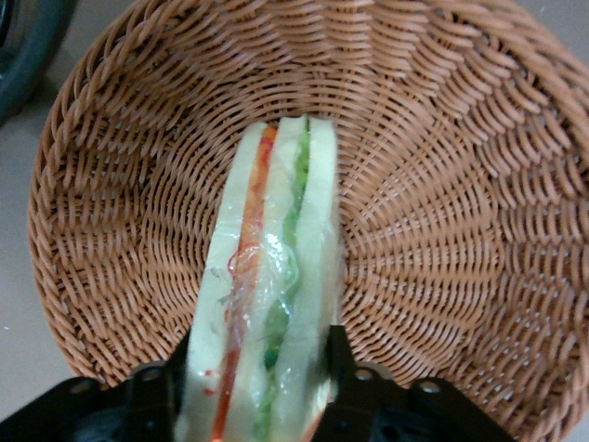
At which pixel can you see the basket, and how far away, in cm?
(461,184), 19.2 cm

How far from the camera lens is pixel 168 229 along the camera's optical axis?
0.223 meters

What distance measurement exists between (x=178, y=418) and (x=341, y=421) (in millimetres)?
63

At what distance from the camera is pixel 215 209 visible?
8.50 inches

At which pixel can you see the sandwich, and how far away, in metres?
(271, 305), 0.136 metres

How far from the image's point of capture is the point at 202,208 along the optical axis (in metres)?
0.217

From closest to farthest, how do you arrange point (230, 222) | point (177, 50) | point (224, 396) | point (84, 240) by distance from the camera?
point (224, 396) → point (230, 222) → point (177, 50) → point (84, 240)

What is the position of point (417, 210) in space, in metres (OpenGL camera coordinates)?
(0.067, 0.006, -0.197)

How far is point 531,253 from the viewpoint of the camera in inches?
7.17

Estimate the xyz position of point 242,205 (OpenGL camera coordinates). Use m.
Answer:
(-0.022, 0.007, -0.155)

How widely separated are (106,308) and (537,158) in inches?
9.62

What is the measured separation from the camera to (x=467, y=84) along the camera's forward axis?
0.164 m

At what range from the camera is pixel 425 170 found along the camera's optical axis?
0.191m

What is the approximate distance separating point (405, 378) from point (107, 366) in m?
0.182

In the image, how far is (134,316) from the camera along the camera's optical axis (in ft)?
0.752

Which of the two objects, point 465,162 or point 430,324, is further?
point 430,324

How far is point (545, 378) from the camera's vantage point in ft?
0.570

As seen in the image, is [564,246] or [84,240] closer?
[564,246]

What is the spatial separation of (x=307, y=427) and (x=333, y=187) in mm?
97
